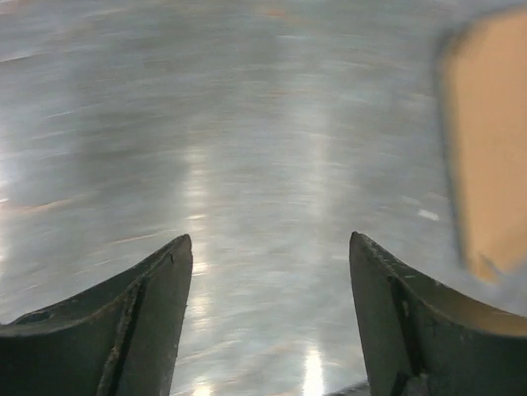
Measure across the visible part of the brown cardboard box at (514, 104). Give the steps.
Physical span ≈ 26.1 cm
Edge pixels: (514, 10), (514, 266)
Apparent span = 266 − 10 = 256 px
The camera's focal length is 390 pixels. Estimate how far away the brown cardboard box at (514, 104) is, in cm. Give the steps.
Distance = focal length × physical span / apparent span = 390 × 26.1 / 256 = 39.8 cm
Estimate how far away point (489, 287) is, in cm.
41.0
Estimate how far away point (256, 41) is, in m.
0.24
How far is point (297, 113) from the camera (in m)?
0.27
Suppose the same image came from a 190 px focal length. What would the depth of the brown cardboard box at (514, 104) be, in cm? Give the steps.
Distance = focal length × physical span / apparent span = 190 × 26.1 / 256 = 19.4 cm
